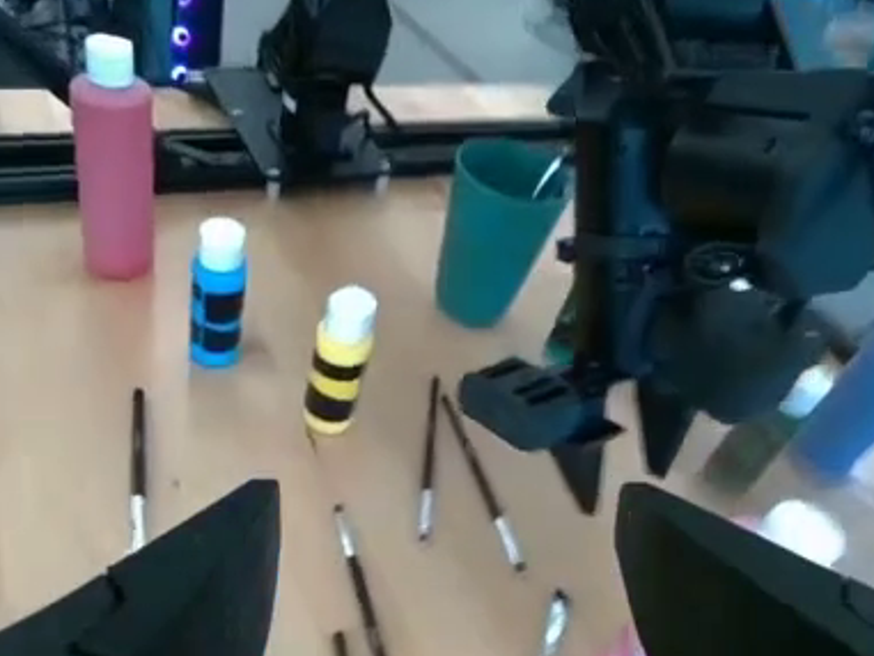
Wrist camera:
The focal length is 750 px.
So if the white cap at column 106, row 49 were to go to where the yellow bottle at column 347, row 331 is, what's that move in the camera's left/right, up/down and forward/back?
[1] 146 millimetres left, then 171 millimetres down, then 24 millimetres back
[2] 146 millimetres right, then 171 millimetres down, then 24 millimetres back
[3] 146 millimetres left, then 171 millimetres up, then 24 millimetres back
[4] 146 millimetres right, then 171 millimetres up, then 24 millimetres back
2

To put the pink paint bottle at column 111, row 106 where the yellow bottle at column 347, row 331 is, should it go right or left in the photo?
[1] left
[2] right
2

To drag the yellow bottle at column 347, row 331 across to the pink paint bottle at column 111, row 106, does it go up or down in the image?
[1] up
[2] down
1

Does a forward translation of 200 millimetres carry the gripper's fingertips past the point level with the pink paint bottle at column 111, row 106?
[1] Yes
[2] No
2

